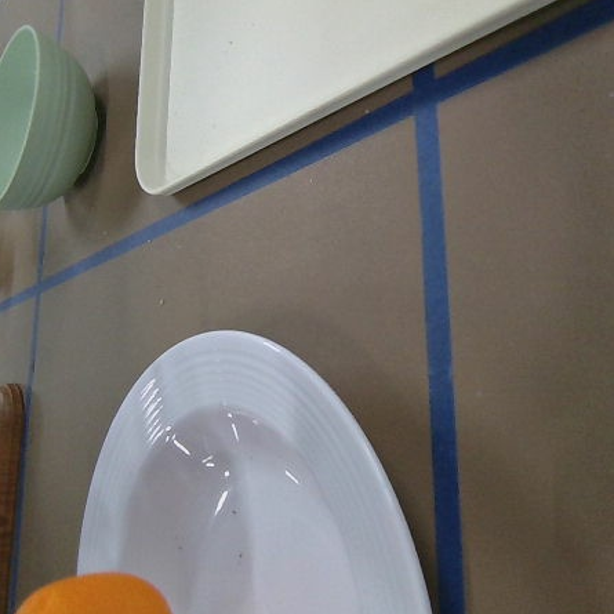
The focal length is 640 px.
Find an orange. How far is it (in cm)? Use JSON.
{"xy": [94, 599], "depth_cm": 22.7}
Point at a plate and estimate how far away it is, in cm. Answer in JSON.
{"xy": [242, 494], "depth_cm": 27.3}
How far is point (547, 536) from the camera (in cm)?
18.0
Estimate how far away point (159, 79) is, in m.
0.392
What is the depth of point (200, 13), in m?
0.371
